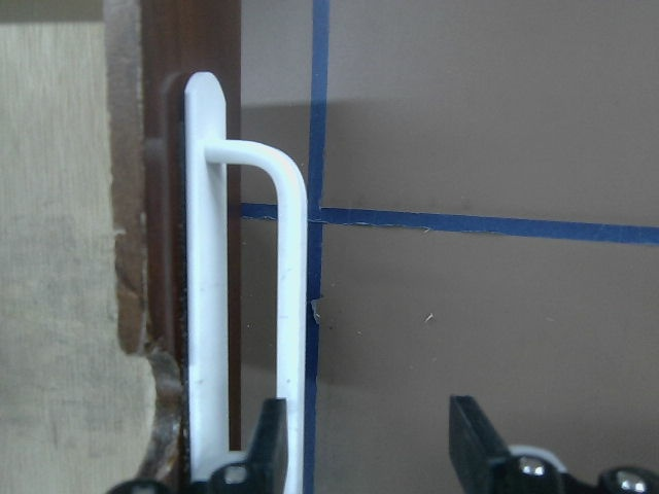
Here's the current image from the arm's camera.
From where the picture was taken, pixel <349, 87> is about 286 mm away.
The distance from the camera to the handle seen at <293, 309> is 149 mm.
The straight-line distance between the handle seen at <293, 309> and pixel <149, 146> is 63 mm.
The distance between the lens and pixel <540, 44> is 260 mm.
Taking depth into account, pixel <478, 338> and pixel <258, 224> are 153 mm apart.
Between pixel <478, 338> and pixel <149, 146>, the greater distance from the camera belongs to pixel <478, 338>.
